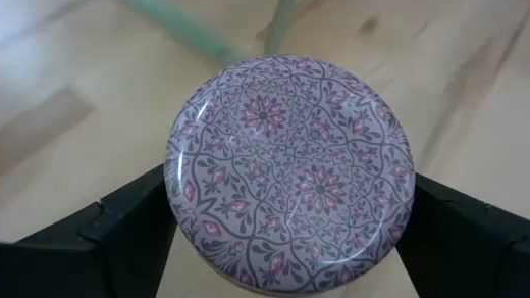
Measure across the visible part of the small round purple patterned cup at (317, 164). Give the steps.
Actual size ≈ 5.8 cm
Endpoints: (177, 218), (403, 132)
Apparent size = sqrt((403 - 177)^2 + (218 - 132)^2) = 242 px
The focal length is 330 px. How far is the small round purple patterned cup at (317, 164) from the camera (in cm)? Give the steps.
Distance from the camera = focal length * actual size / apparent size = 330 * 5.8 / 242 = 7.9 cm
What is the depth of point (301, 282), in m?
0.067
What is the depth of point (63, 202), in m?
0.146
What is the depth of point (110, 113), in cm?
17.2
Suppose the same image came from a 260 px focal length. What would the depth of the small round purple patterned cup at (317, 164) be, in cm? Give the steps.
Distance from the camera = focal length * actual size / apparent size = 260 * 5.8 / 242 = 6.2 cm
